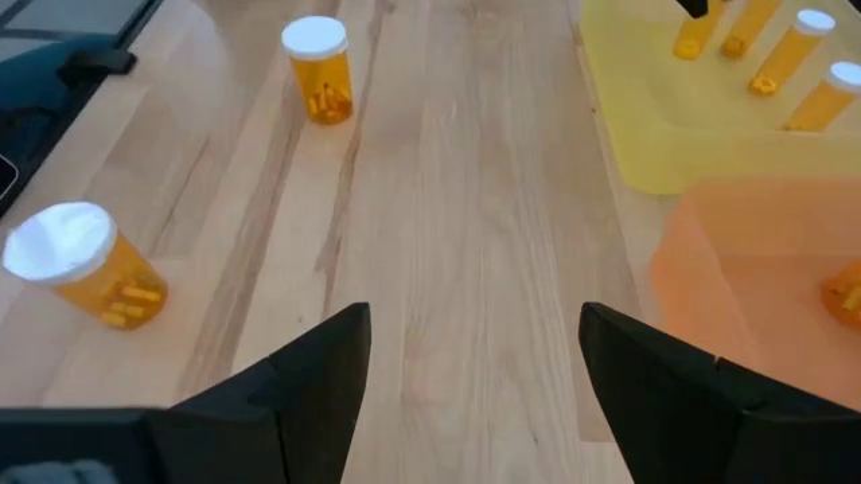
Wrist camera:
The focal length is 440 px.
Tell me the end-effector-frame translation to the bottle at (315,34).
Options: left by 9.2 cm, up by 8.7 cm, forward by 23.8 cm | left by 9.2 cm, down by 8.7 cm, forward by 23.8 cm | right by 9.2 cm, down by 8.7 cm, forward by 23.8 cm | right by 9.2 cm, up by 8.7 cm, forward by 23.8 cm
left by 9.2 cm, up by 8.7 cm, forward by 23.8 cm
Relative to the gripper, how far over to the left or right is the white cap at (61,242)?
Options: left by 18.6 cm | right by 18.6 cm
left by 18.6 cm
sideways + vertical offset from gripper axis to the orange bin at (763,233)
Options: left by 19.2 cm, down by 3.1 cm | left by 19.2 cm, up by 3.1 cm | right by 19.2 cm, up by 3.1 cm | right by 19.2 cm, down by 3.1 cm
right by 19.2 cm, down by 3.1 cm
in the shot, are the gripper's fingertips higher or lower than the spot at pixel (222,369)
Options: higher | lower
higher
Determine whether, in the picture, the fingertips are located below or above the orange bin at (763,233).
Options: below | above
below
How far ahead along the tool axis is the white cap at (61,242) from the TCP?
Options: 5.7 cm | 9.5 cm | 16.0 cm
9.5 cm
